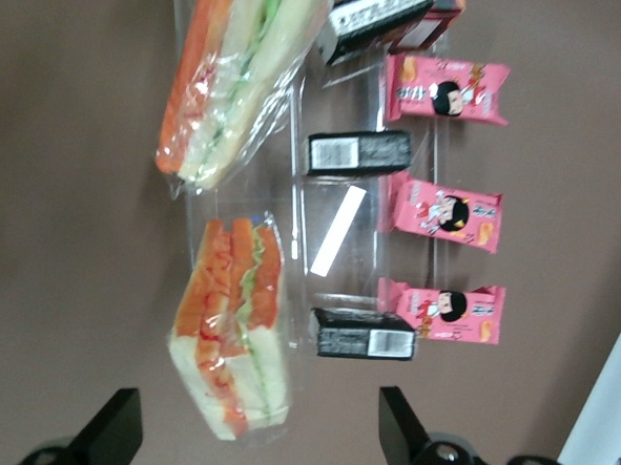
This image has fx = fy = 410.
Operator: How much approach distance remains between the fingertips and the sandwich seen at 232,341? In mm, please. Format: JSON
Robot: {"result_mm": 24}
Operator: Find the left/right offset of the sandwich seen at 232,341 relative to the tips of the gripper. In mm, please. Format: JSON Positive means right.
Robot: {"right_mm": -15}
Operator: Vertically, in the gripper's view, how far is the sandwich seen at 232,341 from the jaws' center line? In mm, please. Format: JSON Count up as positive.
Robot: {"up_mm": 11}
